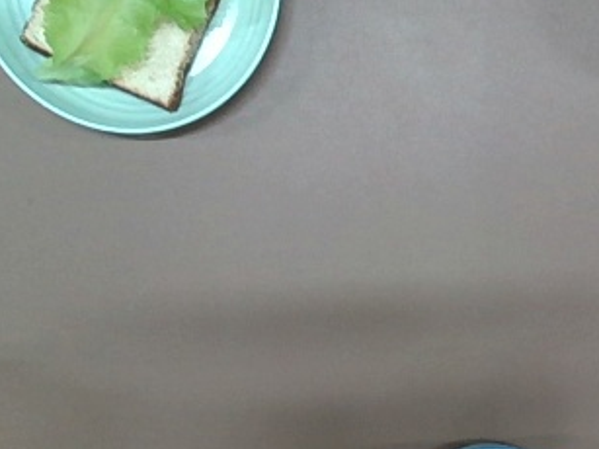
- What distance is the surface at (555, 202) from the camera at?
- around 0.522 m
- Tell me how far into the scene the surface at (455, 30) sits, measured from the camera.
- around 0.518 m
- Tell me the distance between the camera and the surface at (182, 438).
- around 0.570 m
- Please estimate how far the surface at (580, 57) lies from the surface at (182, 438).
- around 0.397 m
- Along the viewing direction, how far away is the surface at (480, 120)?
- around 0.522 m
- Is the surface at (580, 57) less than 1 m from the camera? Reply YES or NO.
- YES
- How far is the surface at (240, 102) away from the surface at (178, 328)?
- around 0.167 m
- what depth is the surface at (178, 328) at
- around 0.562 m
